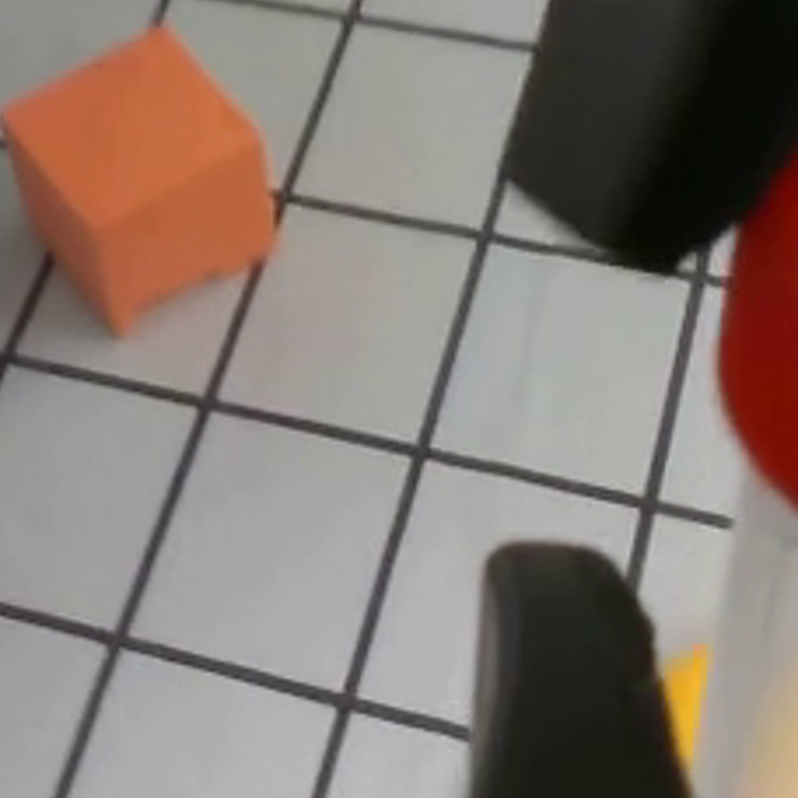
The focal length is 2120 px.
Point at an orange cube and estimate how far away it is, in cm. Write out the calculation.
Pixel: (138, 176)
Opposite edges: (85, 65), (202, 284)
Apparent size = √((202 − 85)² + (284 − 65)²) = 248 px
Physical size ≈ 4.6 cm
Depth = focal length × physical size / apparent size = 2120 × 4.6 / 248 = 39.3 cm
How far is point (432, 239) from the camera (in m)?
0.402
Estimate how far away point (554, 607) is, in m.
0.102
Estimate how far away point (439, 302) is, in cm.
39.2
